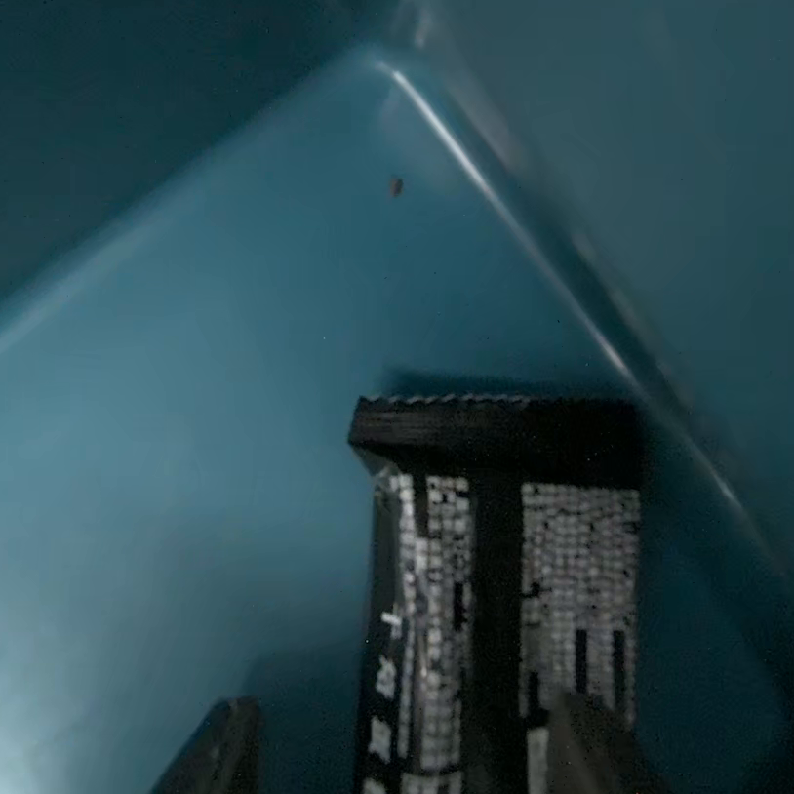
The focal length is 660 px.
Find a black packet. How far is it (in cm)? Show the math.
Pixel: (509, 502)
Endpoints: (362, 673), (632, 682)
Span in pixels = √((632 - 362)² + (682 - 673)²) = 270 px
True span ≈ 4.2 cm
Distance = focal length · true span / span in pixels = 660 · 4.2 / 270 = 10.3 cm
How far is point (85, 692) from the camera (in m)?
0.097
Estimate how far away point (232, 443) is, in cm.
10.6
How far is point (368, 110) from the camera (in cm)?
11.7
